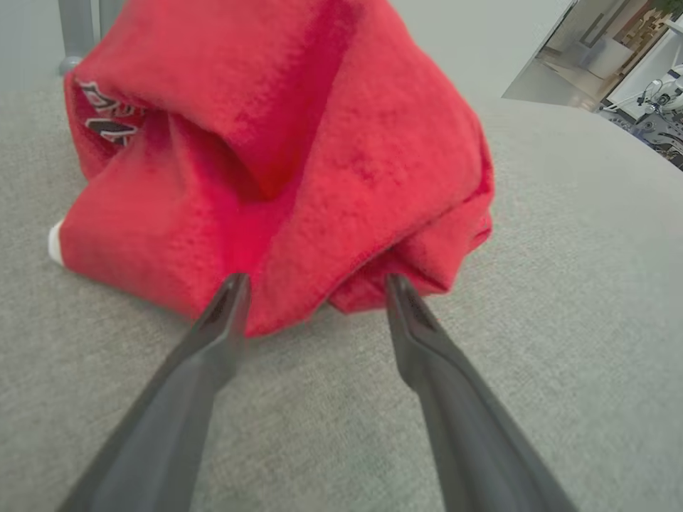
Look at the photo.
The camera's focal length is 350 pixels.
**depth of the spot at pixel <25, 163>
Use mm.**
Around 144 millimetres.

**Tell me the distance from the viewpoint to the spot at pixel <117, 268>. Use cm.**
Maybe 10.4 centimetres.

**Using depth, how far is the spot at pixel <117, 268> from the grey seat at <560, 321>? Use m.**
Best guess: 0.207 metres.

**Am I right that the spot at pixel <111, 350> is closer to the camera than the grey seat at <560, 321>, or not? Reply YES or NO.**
YES

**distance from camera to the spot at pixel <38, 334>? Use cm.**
10.6 centimetres from the camera.

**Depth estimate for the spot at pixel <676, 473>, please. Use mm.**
It's about 158 millimetres away.

